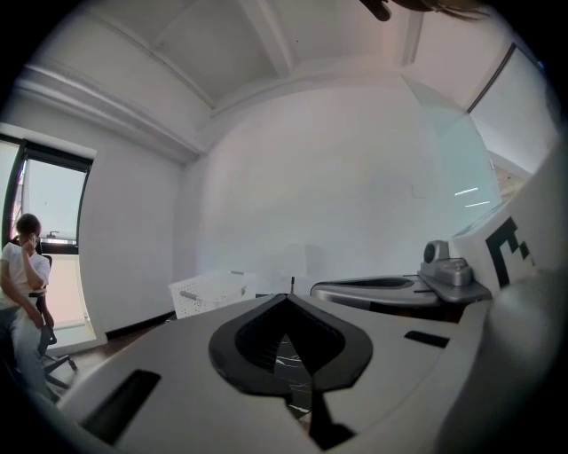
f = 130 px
Operator: How far does the point at <332, 144> lie from the point of view of this shot? In inches, please. A rough figure will do.
Robot: 33 inches
Operator: What's the camera's distance to the basket at <210, 292>? In inches, please. A rough figure will do.
Robot: 25 inches
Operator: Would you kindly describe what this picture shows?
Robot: It is a fisheye view of a white-walled room, with grey and black equipment in the foreground, a white basket behind it, and someone in a white top seated on the left.
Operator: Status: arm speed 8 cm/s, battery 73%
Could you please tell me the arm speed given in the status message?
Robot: 8 cm/s
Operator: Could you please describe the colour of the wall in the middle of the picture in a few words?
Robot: It is plain white.
Operator: What's the camera depth reading for the point at <248, 199>? In inches, please. A rough figure will do.
Robot: 40 inches
Operator: Camera-wise, the point at <311, 124> or the point at <353, 223>, which is closer?
Robot: The point at <353, 223>
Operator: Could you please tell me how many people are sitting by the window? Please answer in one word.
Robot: One
